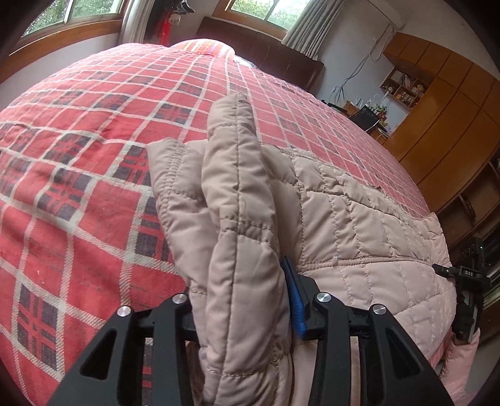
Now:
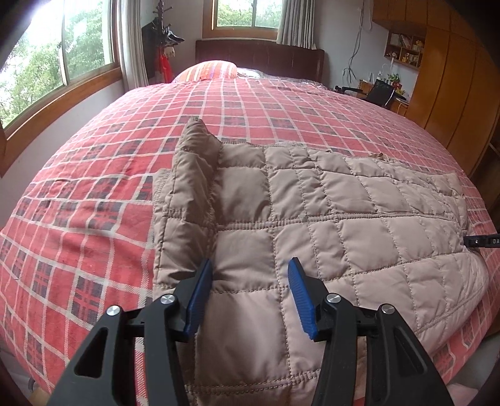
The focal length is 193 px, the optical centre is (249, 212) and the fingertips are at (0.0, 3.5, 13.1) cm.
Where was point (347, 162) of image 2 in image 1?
[366, 191]
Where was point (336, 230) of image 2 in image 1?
[365, 276]
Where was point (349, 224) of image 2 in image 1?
[374, 269]
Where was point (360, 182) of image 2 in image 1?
[380, 219]
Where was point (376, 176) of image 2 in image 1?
[388, 214]
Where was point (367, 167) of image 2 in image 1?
[382, 202]
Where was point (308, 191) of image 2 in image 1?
[340, 227]
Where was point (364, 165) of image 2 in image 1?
[380, 199]
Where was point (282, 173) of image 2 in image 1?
[316, 199]
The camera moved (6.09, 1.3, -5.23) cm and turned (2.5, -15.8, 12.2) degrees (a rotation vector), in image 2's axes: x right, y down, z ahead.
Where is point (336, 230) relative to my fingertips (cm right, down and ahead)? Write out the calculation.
Match in image 1: (365, 276)
Lens distortion: too large to triangulate
Depth by eye ≈ 13.8 cm
Right of the camera ≈ 6.7 cm
Down from the camera ≈ 1.4 cm
From the fingertips = (right, down, depth) - fingertips = (6.7, 1.4, 13.8) - (0.0, 3.5, 13.1) = (6.7, -2.1, 0.7) cm
Between the fingers? no
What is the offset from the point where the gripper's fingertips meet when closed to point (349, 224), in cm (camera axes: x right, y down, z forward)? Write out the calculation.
Match in image 1: (374, 269)
Lens distortion: too large to triangulate
Depth by eye ≈ 14.1 cm
Right of the camera ≈ 8.1 cm
Down from the camera ≈ 0.9 cm
From the fingertips = (right, down, depth) - fingertips = (8.1, 0.9, 14.1) - (0.0, 3.5, 13.1) = (8.1, -2.6, 1.0) cm
Between the fingers? no
